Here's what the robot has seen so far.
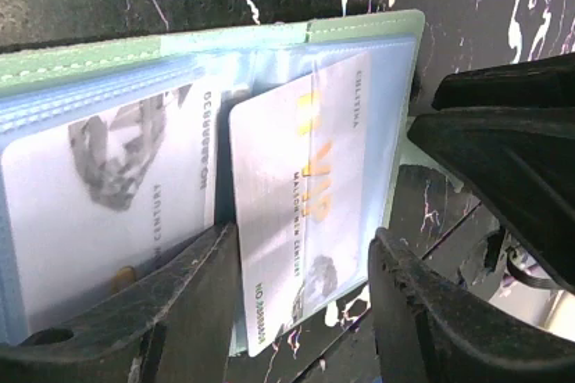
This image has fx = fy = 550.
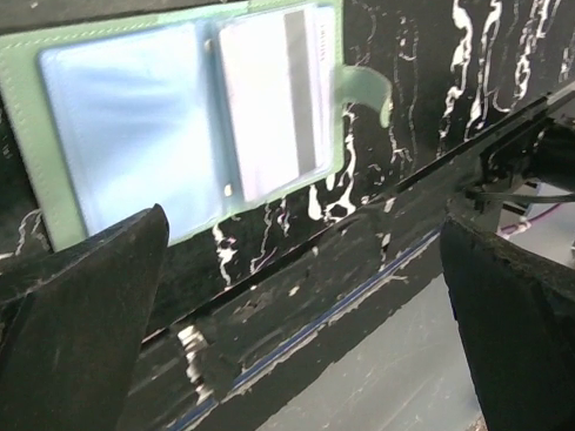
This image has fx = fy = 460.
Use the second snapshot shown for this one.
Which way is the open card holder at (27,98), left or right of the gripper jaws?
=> Left.
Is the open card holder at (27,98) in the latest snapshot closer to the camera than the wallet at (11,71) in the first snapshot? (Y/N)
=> N.
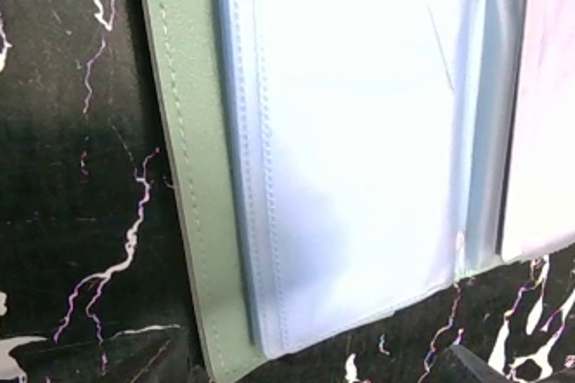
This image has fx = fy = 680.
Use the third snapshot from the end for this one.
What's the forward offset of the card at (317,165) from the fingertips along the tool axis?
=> 2.4 centimeters.
